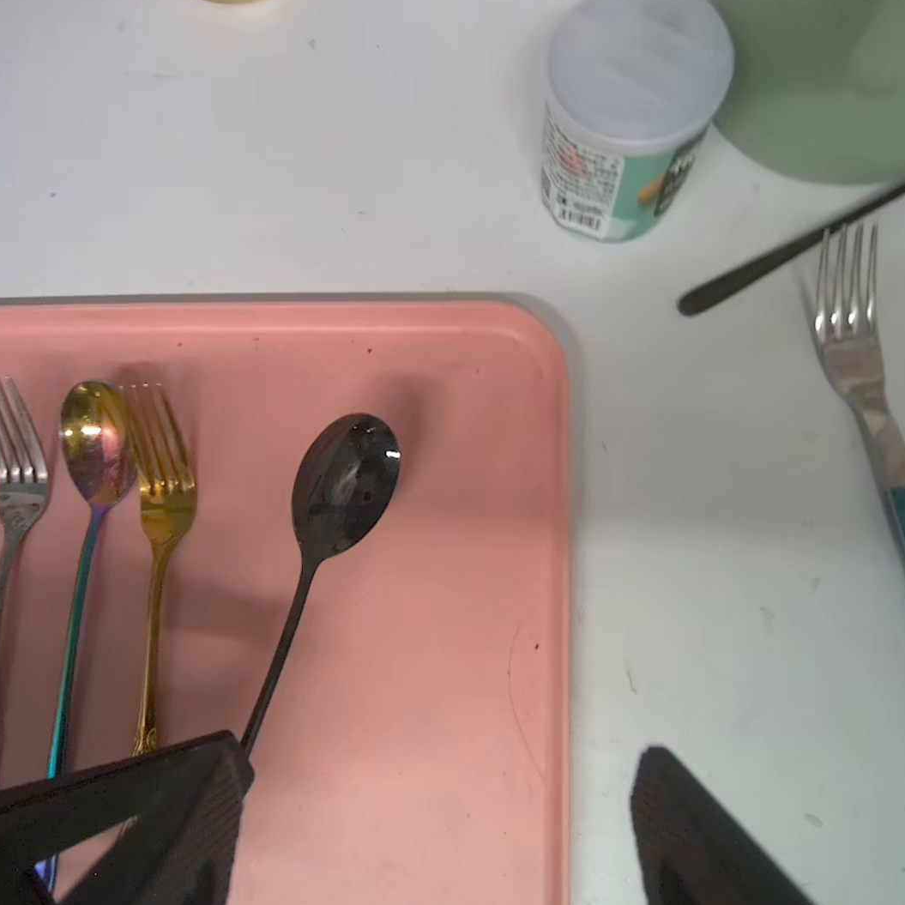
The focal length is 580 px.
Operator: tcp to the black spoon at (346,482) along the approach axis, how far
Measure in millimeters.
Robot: Still 133mm.
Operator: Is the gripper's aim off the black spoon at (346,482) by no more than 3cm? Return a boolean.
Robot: False
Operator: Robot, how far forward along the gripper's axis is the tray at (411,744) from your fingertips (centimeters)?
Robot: Approximately 9.9cm.
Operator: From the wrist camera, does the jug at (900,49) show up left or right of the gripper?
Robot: Right for the jug at (900,49).
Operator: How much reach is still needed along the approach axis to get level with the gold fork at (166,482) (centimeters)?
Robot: About 16.8cm.
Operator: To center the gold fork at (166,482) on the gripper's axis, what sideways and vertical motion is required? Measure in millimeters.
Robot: You'd move 125mm to the left and 43mm down.
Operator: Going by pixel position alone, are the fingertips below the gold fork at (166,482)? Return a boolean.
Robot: True.
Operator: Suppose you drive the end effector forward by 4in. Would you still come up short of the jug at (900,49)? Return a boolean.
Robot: True
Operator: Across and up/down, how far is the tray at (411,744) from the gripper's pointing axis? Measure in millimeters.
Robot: It's 11mm to the left and 118mm down in the gripper's frame.
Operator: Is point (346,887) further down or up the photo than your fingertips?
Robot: In the photo, point (346,887) appears further down.
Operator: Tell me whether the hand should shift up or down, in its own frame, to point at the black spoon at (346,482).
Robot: Move down.
